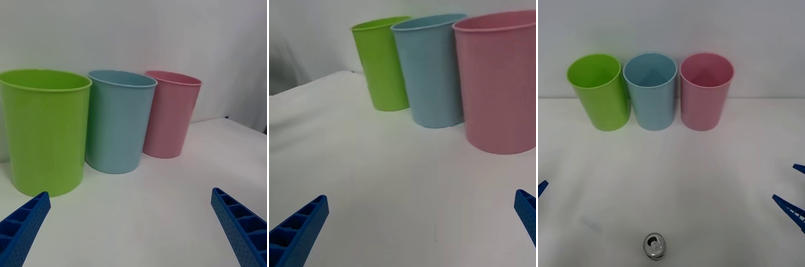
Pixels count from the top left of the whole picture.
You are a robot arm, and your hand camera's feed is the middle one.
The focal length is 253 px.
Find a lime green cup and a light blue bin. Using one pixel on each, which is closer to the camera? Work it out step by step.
Lime green cup: pixel (383, 63), depth ≈ 62.0 cm
Light blue bin: pixel (430, 70), depth ≈ 50.7 cm
Compare the depths: 50.7 < 62.0
Answer: light blue bin
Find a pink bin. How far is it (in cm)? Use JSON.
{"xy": [506, 82], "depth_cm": 39.3}
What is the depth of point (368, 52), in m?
0.613
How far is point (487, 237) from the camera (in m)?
0.322
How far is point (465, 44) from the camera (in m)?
0.400
